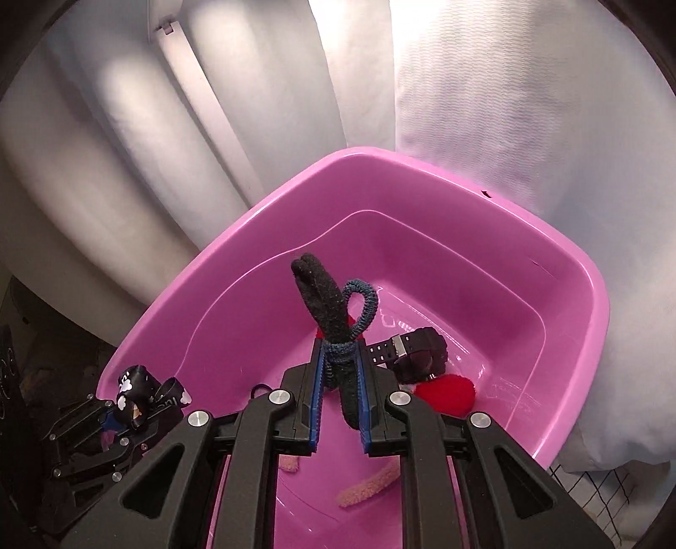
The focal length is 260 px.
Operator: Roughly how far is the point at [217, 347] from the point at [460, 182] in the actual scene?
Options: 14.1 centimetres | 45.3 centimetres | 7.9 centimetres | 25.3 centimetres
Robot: 25.3 centimetres
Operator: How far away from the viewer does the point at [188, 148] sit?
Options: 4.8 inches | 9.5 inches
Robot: 9.5 inches
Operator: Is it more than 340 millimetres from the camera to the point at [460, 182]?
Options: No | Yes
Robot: No
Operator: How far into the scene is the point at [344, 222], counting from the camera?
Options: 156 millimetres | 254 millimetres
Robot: 254 millimetres
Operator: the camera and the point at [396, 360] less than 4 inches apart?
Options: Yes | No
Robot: No
